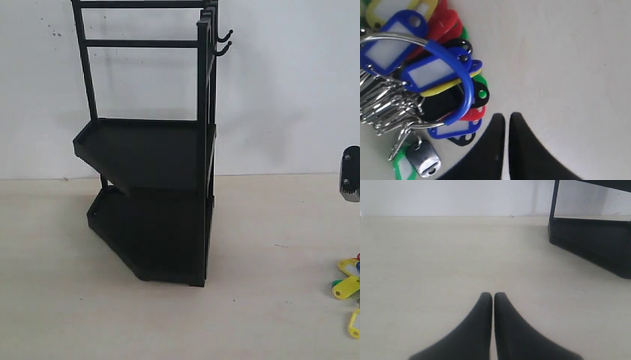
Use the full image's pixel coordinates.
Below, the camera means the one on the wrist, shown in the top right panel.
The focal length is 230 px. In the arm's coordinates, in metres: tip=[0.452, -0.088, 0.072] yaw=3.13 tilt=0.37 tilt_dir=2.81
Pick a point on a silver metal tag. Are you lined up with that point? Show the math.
Silver metal tag: at (423, 160)
Spot straight below the gripper: (480, 77)
Offset right in the picture ≈ -0.048 m
Offset up in the picture ≈ -0.074 m
Picture right, in the arm's axes = (cos(yaw), sin(yaw)) = (cos(3.13), sin(3.13)) = (-1.000, 0.012)
Picture up, in the arm's axes = (-sin(yaw), cos(yaw)) = (-0.012, -1.000)
Move = offset right × picture right + offset up × picture up = -0.048 × (-1.000, 0.012) + (-0.074) × (-0.012, -1.000) = (0.049, 0.073) m
New position = tip + move = (0.452, -0.088) + (0.049, 0.073) = (0.501, -0.015) m
Length of the move = √(0.049² + 0.073²) = 0.088 m
Lined up (within 0.02 m)? 0.088 ≥ 0.02, so no
